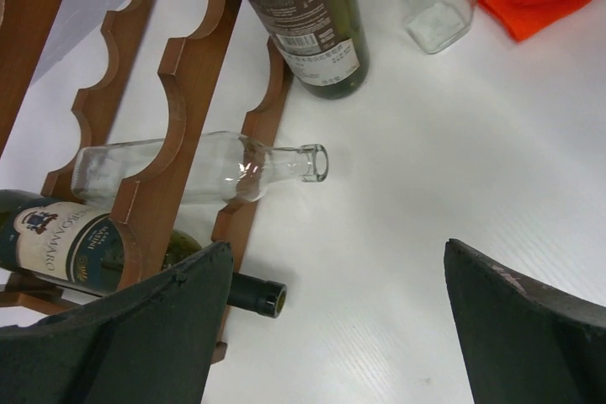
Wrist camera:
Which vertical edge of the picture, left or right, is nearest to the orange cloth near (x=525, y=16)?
right

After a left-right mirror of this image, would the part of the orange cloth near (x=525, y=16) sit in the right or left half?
left

